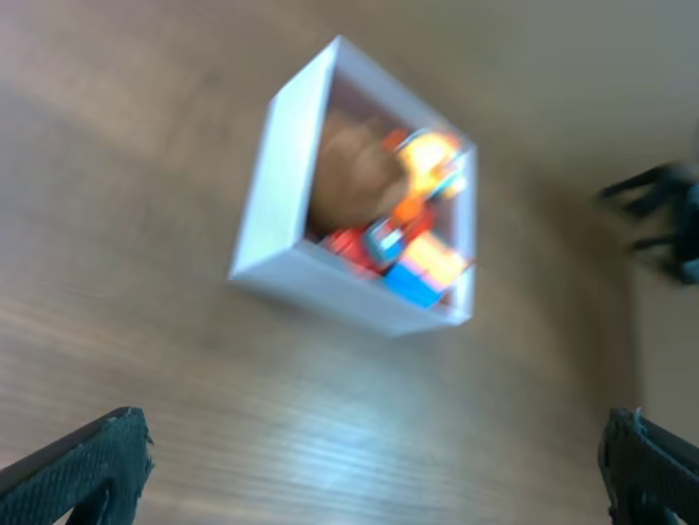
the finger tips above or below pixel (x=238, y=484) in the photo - above
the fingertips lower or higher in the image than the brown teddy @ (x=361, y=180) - lower
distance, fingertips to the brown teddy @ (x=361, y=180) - 12 inches
